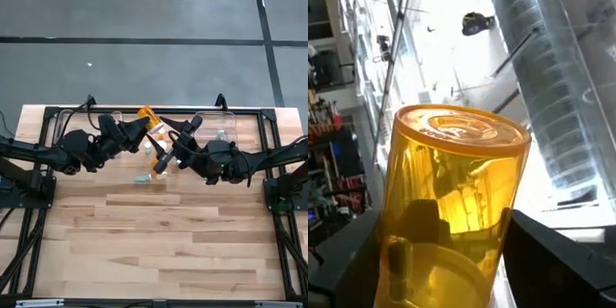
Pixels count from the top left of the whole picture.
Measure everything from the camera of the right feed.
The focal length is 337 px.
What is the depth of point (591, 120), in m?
2.115
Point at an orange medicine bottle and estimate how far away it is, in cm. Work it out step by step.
Pixel: (450, 208)
Endpoints: (379, 219), (503, 240)
Apparent size = sqrt((503 - 379)**2 + (240 - 219)**2) = 126 px
True size ~ 3.6 cm
Distance = focal length * true size / apparent size = 337 * 3.6 / 126 = 9.6 cm
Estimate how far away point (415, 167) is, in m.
0.088
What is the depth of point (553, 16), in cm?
232.8
